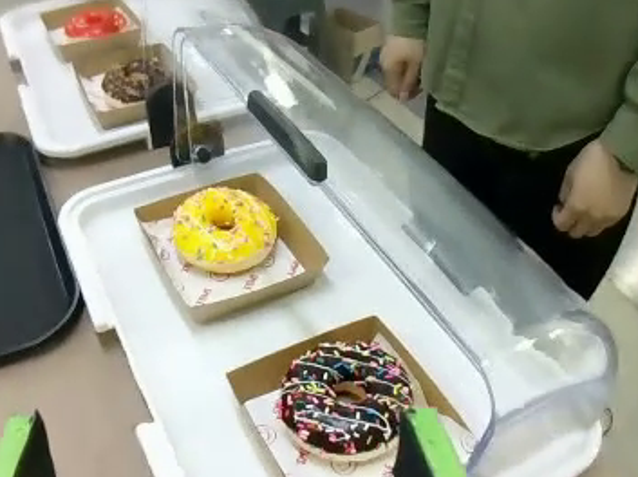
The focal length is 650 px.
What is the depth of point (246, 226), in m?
0.576
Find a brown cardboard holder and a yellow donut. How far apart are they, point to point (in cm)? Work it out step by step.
Brown cardboard holder: at (297, 237), depth ≈ 58.6 cm
Yellow donut: at (225, 228), depth ≈ 59.5 cm
Offset in the image plane ≈ 6.6 cm
Depth offset = 59.5 − 58.6 = 0.9 cm
Distance = √(offset in the image plane² + depth offset²) = √(6.6² + 0.9²) = 6.7 cm
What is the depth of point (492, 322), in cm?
30.9
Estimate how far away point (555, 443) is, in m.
0.369
